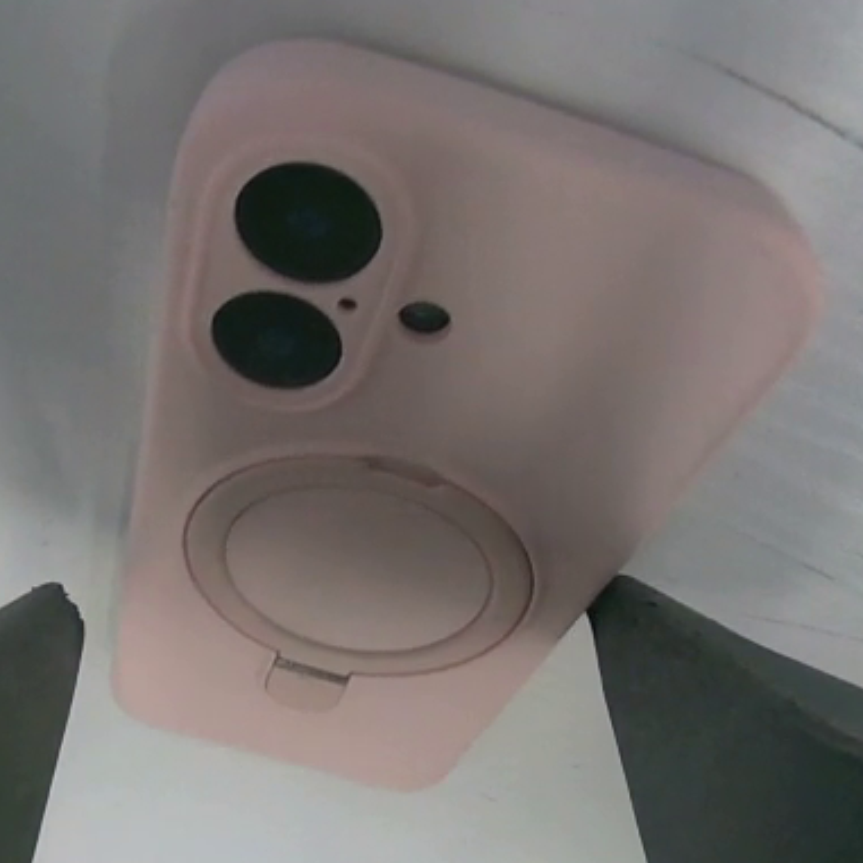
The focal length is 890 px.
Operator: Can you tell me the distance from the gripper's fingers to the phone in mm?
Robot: 47
